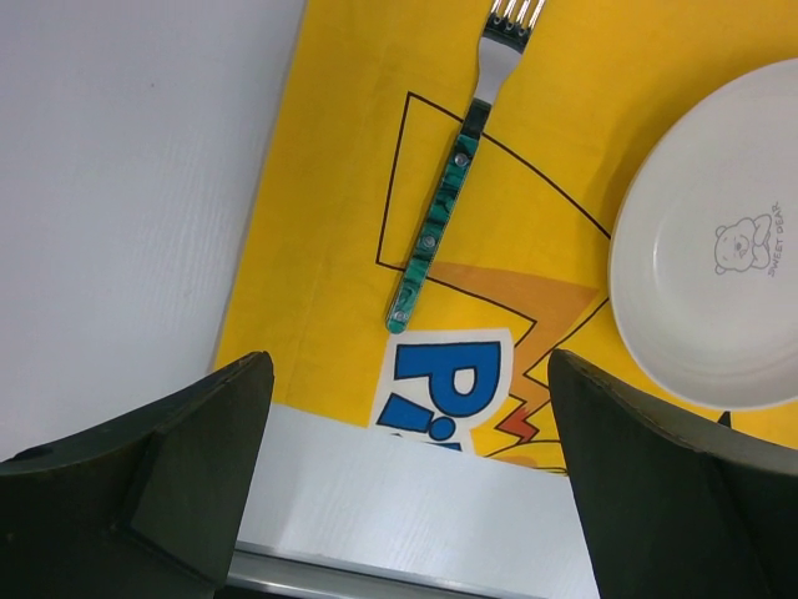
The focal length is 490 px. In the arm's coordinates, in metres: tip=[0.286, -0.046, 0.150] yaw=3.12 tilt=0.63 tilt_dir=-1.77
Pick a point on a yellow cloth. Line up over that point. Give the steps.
Yellow cloth: at (383, 74)
Going straight down, the gripper lands at: (380, 275)
Error right in the picture ≈ 0.003 m
Error up in the picture ≈ 0.105 m
Picture right, in the arm's axes = (cos(yaw), sin(yaw)) = (cos(3.12), sin(3.12)) = (-1.000, 0.022)
Picture up, in the arm's axes = (-sin(yaw), cos(yaw)) = (-0.022, -1.000)
Move = error right × picture right + error up × picture up = 0.003 × (-1.000, 0.022) + 0.105 × (-0.022, -1.000) = (-0.005, -0.105) m
Goal = tip + move = (0.286, -0.046) + (-0.005, -0.105) = (0.281, -0.151) m
Length of the move = √((-0.005)² + (-0.105)²) = 0.105 m
Lined up to begin with (within 0.02 m)? 0.105 ≥ 0.02, so no
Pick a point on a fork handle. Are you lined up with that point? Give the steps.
Fork handle: at (430, 236)
Going straight down, the gripper lands at: (380, 275)
Error right in the picture ≈ 0.028 m
Error up in the picture ≈ 0.023 m
Picture right, in the arm's axes = (cos(yaw), sin(yaw)) = (cos(3.12), sin(3.12)) = (-1.000, 0.022)
Picture up, in the arm's axes = (-sin(yaw), cos(yaw)) = (-0.022, -1.000)
Move = error right × picture right + error up × picture up = 0.028 × (-1.000, 0.022) + 0.023 × (-0.022, -1.000) = (-0.029, -0.022) m
Goal = tip + move = (0.286, -0.046) + (-0.029, -0.022) = (0.257, -0.068) m
Length of the move = √((-0.029)² + (-0.022)²) = 0.036 m
Lined up (within 0.02 m)? 0.036 ≥ 0.02, so no
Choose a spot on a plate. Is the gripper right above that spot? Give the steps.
Plate: at (705, 242)
Going straight down, the gripper lands at: (380, 275)
Error right in the picture ≈ 0.193 m
Error up in the picture ≈ 0.016 m
Picture right, in the arm's axes = (cos(yaw), sin(yaw)) = (cos(3.12), sin(3.12)) = (-1.000, 0.022)
Picture up, in the arm's axes = (-sin(yaw), cos(yaw)) = (-0.022, -1.000)
Move = error right × picture right + error up × picture up = 0.193 × (-1.000, 0.022) + 0.016 × (-0.022, -1.000) = (-0.193, -0.012) m
Goal = tip + move = (0.286, -0.046) + (-0.193, -0.012) = (0.093, -0.058) m
Length of the move = √((-0.193)² + (-0.012)²) = 0.193 m
Lined up (within 0.02 m)? 0.193 ≥ 0.02, so no
